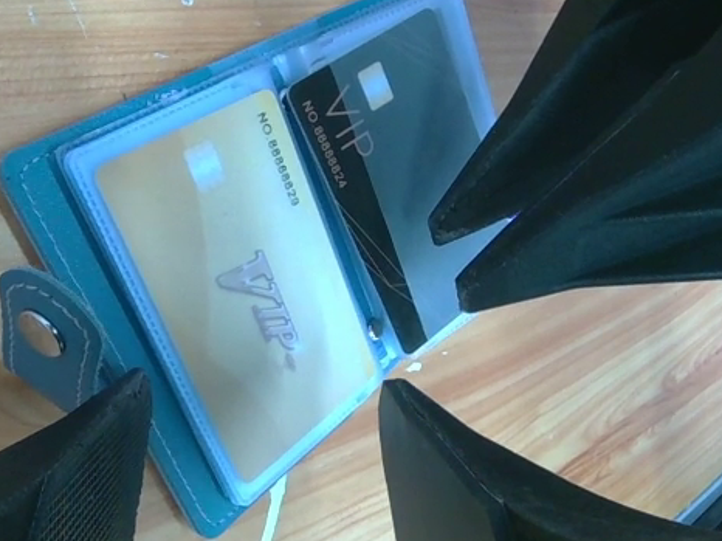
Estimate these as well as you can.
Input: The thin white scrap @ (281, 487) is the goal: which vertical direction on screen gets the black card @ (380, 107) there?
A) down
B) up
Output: A
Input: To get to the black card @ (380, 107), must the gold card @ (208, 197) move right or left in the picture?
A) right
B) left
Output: A
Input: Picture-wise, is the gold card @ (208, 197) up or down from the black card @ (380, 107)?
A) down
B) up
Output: A
